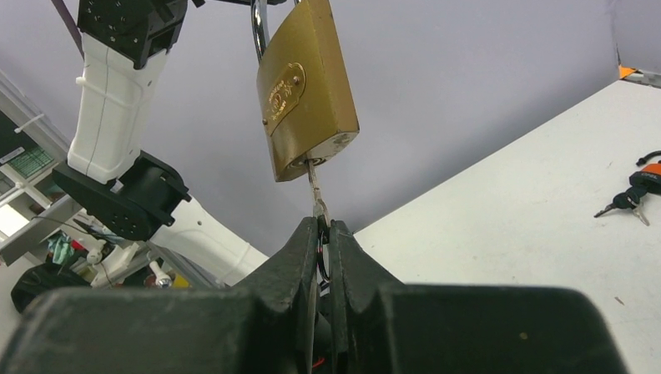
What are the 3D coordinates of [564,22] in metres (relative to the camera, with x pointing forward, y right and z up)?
(0.709, 0.466, 0.328)

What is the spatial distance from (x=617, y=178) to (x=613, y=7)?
0.384 meters

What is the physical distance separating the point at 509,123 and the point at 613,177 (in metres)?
0.268

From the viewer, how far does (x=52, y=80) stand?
0.619 m

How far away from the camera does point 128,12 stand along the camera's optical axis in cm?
28.8

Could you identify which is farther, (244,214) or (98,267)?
(98,267)

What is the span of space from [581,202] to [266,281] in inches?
24.61

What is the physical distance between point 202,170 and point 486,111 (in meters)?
0.612

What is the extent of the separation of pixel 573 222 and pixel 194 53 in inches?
26.61

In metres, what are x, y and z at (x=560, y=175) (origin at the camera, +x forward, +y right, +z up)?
(0.623, 0.399, 0.020)

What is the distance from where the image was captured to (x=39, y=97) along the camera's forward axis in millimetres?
627

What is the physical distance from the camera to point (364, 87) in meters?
0.711

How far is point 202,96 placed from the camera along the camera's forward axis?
2.190 feet

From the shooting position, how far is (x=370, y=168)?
795 millimetres

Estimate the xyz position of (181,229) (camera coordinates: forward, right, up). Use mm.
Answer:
(469, -193, -56)

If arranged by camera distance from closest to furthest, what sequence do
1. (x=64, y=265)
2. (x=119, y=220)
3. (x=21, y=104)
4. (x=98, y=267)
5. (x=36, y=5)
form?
(x=119, y=220) → (x=36, y=5) → (x=21, y=104) → (x=98, y=267) → (x=64, y=265)

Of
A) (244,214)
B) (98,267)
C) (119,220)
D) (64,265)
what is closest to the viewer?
(119,220)

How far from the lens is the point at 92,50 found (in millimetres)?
319

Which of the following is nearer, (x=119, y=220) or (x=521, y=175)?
(x=119, y=220)

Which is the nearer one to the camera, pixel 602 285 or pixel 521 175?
pixel 602 285

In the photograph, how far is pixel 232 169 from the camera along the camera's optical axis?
29.31 inches

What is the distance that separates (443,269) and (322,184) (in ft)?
1.033

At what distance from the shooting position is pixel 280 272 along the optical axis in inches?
3.54
